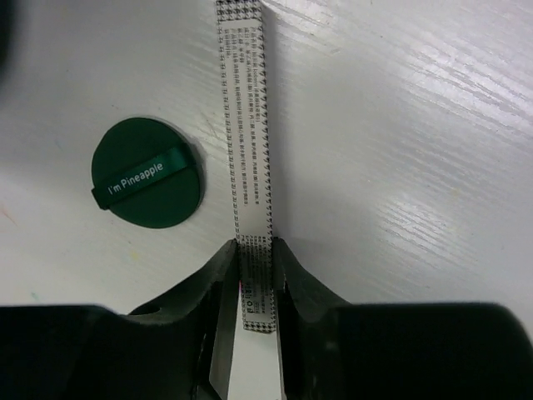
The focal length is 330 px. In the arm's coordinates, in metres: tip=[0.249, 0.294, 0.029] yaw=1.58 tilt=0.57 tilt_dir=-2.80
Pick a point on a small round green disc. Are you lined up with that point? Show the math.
Small round green disc: pixel (145, 168)
Going straight down, the gripper lands at: (256, 244)
Gap right in the picture ~ -0.049 m
Gap up in the picture ~ 0.034 m
Picture right, in the arm's axes = (cos(yaw), sin(yaw)) = (cos(1.58), sin(1.58)) = (-0.009, 1.000)
Picture up, in the arm's axes = (-sin(yaw), cos(yaw)) = (-1.000, -0.009)
Move = gap right * picture right + gap up * picture up = -0.049 * (-0.009, 1.000) + 0.034 * (-1.000, -0.009) = (-0.034, -0.049) m
Goal = tip + move = (0.249, 0.294) + (-0.034, -0.049) = (0.215, 0.245) m
Distance to move = sqrt((-0.034)**2 + (-0.049)**2) = 0.060 m
Lined up (within 0.02 m)? 0.060 >= 0.02, so no
